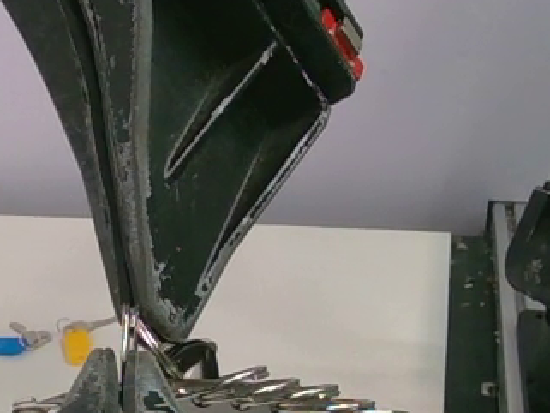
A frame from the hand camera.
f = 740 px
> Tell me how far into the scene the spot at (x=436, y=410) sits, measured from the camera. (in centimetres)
About 53.0 centimetres.
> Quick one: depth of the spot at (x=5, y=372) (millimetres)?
About 582 millimetres.
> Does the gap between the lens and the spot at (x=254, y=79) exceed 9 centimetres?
Yep.
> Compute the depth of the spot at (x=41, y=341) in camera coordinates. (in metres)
About 0.619 metres.
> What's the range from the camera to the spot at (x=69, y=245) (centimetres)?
About 78.8 centimetres.
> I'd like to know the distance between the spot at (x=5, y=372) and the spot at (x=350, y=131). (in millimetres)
About 432 millimetres.
